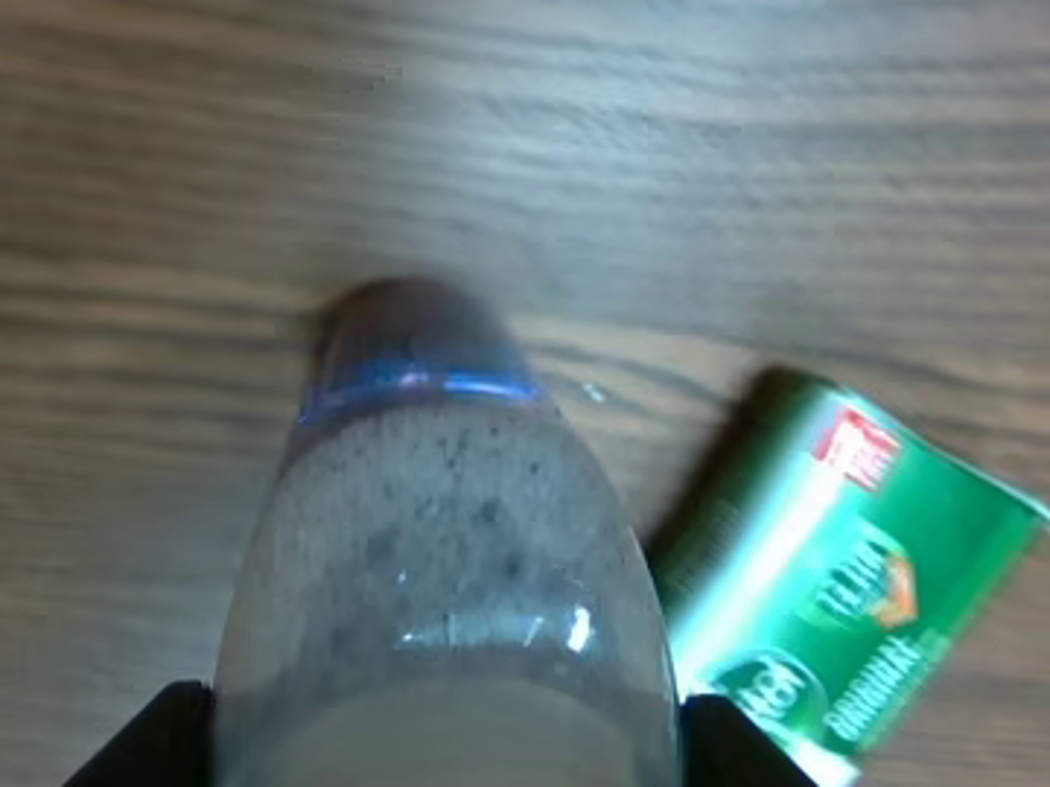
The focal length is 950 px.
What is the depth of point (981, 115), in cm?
18.1
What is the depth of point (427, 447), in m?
0.101
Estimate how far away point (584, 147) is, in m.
0.176
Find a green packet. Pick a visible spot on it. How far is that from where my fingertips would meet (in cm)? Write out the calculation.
Where the fingertips would meet: at (454, 731), depth ≈ 9.5 cm
Green packet: at (841, 552), depth ≈ 17.5 cm
Ahead = object depth − fingertip depth = 17.5 − 9.5 = 8.0 cm
Right of the fingertips ≈ 7.1 cm
Down from the fingertips ≈ -0.5 cm
Straight-line distance = √(ahead² + right² + down²) = √(8.0² + 7.1² + (-0.5)²) = 10.7 cm
